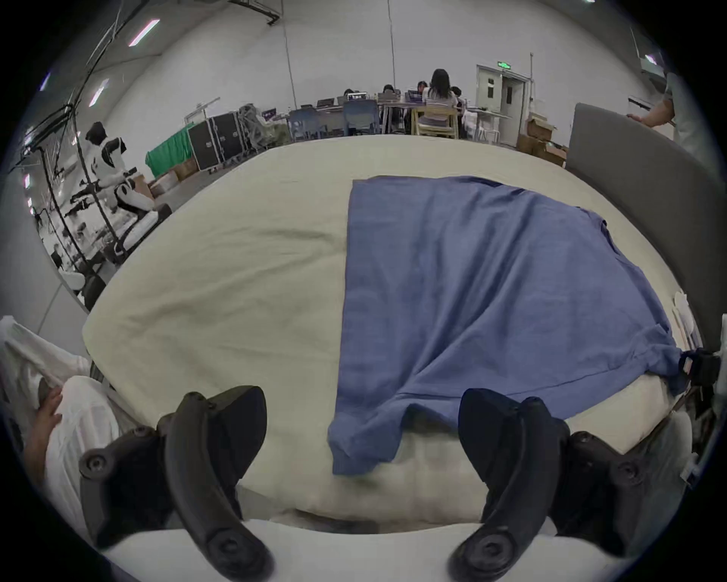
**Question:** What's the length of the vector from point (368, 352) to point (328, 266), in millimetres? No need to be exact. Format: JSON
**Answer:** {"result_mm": 132}

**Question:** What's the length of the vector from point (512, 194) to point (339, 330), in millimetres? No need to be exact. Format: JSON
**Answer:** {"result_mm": 479}

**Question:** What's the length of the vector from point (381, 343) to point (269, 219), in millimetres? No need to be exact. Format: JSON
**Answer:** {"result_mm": 343}

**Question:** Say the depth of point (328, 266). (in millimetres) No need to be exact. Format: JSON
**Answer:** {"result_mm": 277}

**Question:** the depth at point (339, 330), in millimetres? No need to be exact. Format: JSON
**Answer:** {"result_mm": 214}

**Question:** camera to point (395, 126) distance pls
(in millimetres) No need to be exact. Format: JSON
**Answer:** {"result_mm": 3364}

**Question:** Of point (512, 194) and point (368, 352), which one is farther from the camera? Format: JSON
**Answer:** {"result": "point (512, 194)"}

